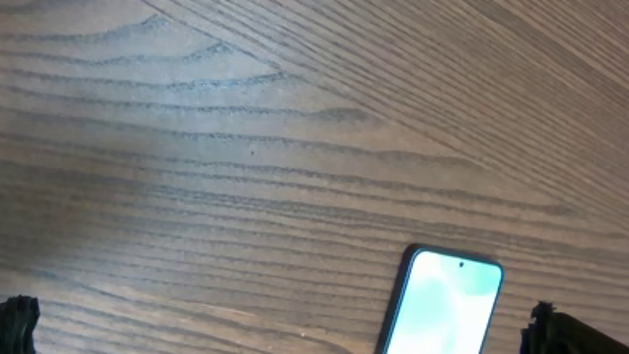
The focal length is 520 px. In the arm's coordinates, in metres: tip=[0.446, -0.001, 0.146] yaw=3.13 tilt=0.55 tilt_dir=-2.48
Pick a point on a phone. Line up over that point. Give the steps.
Phone: pixel (444, 298)
Going straight down, the gripper lands at: (138, 186)
Gap right in the image ≈ 0.173 m
Gap up in the image ≈ -0.079 m
Image right, in the arm's axes = (cos(yaw), sin(yaw)) = (cos(3.13), sin(3.13)) = (-1.000, 0.012)
Image up, in the arm's axes = (-sin(yaw), cos(yaw)) = (-0.012, -1.000)
Move = gap right · image right + gap up · image up = 0.173 · (-1.000, 0.012) + (-0.079) · (-0.012, -1.000) = (-0.172, 0.081) m
New position = tip + move = (0.446, -0.001) + (-0.172, 0.081) = (0.274, 0.080) m
Length of the move = √((-0.172)² + 0.081²) = 0.190 m
Lined up already (within 0.02 m)? 0.190 ≥ 0.02, so no
